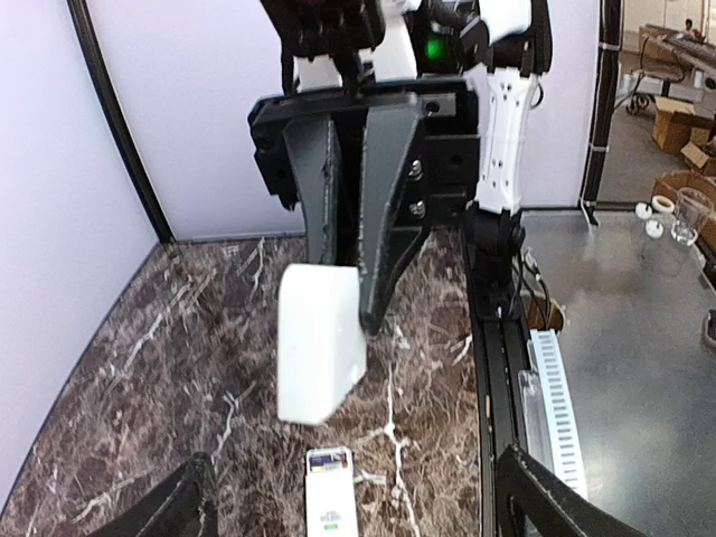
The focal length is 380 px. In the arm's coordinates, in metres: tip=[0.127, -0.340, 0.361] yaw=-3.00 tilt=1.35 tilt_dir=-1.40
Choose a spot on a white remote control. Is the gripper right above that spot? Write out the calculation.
White remote control: pixel (331, 517)
Spot straight below the gripper: (357, 473)
Error right in the image ≈ -0.067 m
Error up in the image ≈ 0.083 m, after correcting for the viewing angle (in raw pixels, the point is below the landing spot)
Image right, in the arm's axes = (cos(yaw), sin(yaw)) = (cos(-3.00), sin(-3.00)) = (-0.990, -0.141)
Image up, in the arm's axes = (-sin(yaw), cos(yaw)) = (0.141, -0.990)
Move = error right × image right + error up × image up = -0.067 × (-0.990, -0.141) + 0.083 × (0.141, -0.990) = (0.078, -0.073) m
Goal = tip + move = (0.127, -0.340) + (0.078, -0.073) = (0.205, -0.413) m
Length of the move = √(0.078² + (-0.073)²) = 0.107 m
Lined up (within 0.02 m)? 0.107 ≥ 0.02, so no
